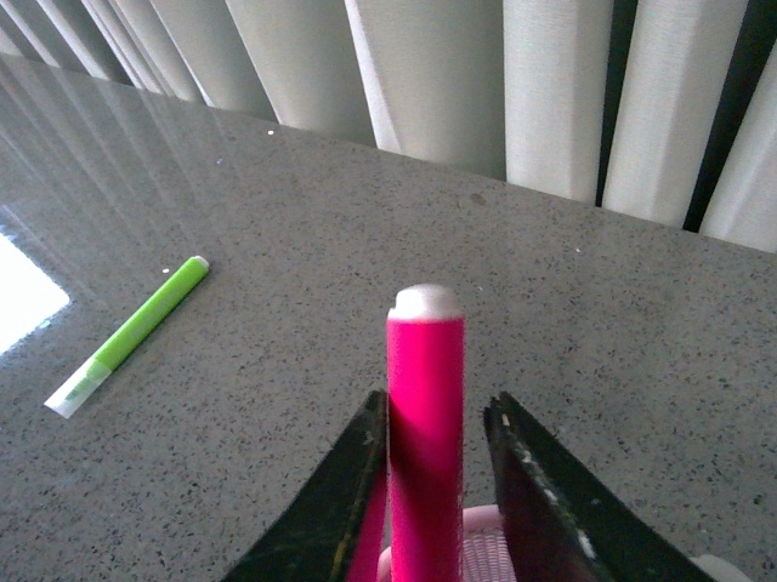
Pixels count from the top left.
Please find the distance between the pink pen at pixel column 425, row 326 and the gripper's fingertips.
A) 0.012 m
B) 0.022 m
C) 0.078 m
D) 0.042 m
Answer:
B)
